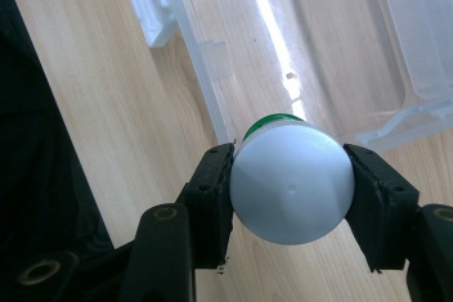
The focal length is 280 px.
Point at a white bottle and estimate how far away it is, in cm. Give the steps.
Position in the image: (290, 185)
Opposite edges: (236, 156), (346, 211)
Span in the image = √((346 - 236)² + (211 - 156)²) = 123 px
Actual span ≈ 3.9 cm
Depth = focal length × actual span / span in the image = 280 × 3.9 / 123 = 8.9 cm
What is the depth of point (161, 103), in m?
0.271
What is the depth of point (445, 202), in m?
0.288
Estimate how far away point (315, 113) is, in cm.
27.7
